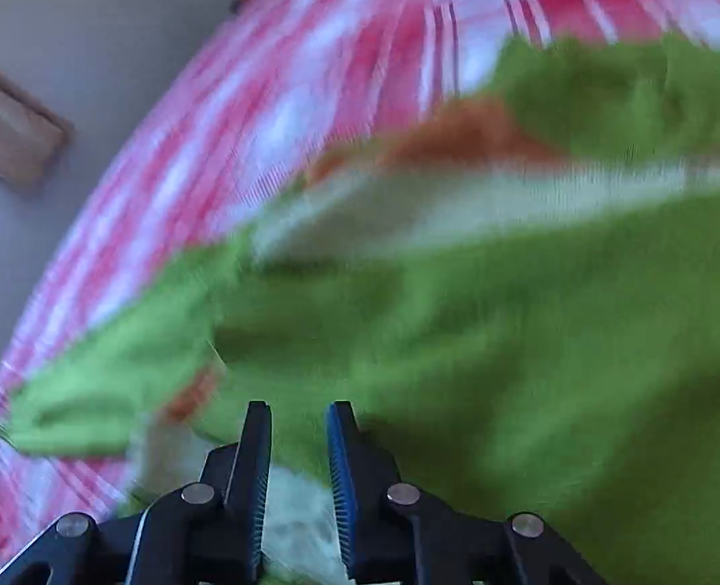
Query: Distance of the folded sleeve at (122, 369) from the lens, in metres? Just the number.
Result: 0.237
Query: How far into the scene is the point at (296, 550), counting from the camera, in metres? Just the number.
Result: 0.109
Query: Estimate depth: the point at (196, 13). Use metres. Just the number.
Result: 1.574
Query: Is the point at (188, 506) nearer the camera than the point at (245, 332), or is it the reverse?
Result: point at (188, 506)
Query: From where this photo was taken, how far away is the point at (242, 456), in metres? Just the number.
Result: 0.087
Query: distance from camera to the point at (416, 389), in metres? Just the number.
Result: 0.124
